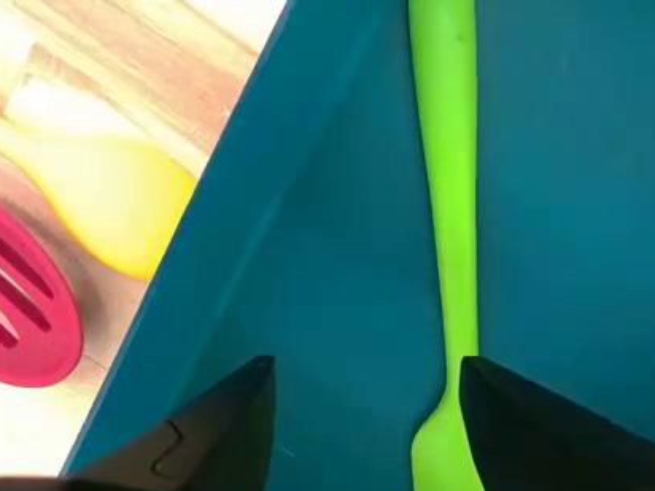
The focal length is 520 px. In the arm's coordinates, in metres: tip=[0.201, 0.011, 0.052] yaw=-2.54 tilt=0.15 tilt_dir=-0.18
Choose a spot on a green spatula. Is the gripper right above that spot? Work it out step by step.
Green spatula: at (450, 302)
Spot straight below the gripper: (373, 297)
Error right in the image ≈ 0.024 m
Error up in the image ≈ 0.000 m
Image right, in the arm's axes = (cos(yaw), sin(yaw)) = (cos(-2.54), sin(-2.54)) = (-0.824, -0.566)
Image up, in the arm's axes = (-sin(yaw), cos(yaw)) = (0.566, -0.824)
Move = error right · image right + error up · image up = 0.024 · (-0.824, -0.566) + 0.000 · (0.566, -0.824) = (-0.020, -0.014) m
New position = tip + move = (0.201, 0.011) + (-0.020, -0.014) = (0.181, -0.003) m
Length of the move = √((-0.020)² + (-0.014)²) = 0.024 m
Lined up (within 0.02 m)? 0.024 ≥ 0.02, so no
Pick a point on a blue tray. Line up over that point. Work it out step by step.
Blue tray: at (639, 239)
Spot straight below the gripper: (373, 297)
Error right in the image ≈ 0.080 m
Error up in the image ≈ 0.021 m
Image right, in the arm's axes = (cos(yaw), sin(yaw)) = (cos(-2.54), sin(-2.54)) = (-0.824, -0.566)
Image up, in the arm's axes = (-sin(yaw), cos(yaw)) = (0.566, -0.824)
Move = error right · image right + error up · image up = 0.080 · (-0.824, -0.566) + 0.021 · (0.566, -0.824) = (-0.054, -0.063) m
New position = tip + move = (0.201, 0.011) + (-0.054, -0.063) = (0.147, -0.052) m
Length of the move = √((-0.054)² + (-0.063)²) = 0.083 m
Already lined up (within 0.02 m)? 0.083 ≥ 0.02, so no
